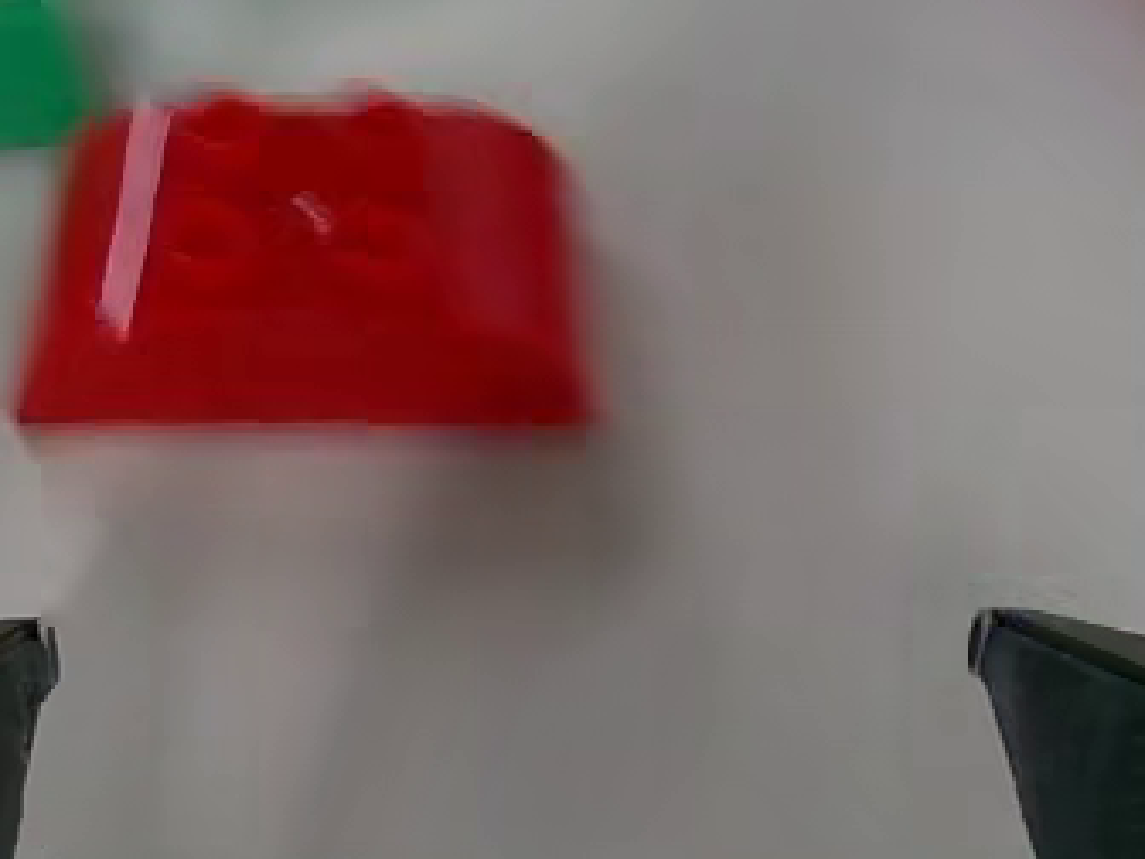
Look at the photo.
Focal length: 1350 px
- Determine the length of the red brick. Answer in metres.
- 0.056 m
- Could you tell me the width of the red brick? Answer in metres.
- 0.034 m
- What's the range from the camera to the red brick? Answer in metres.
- 0.136 m
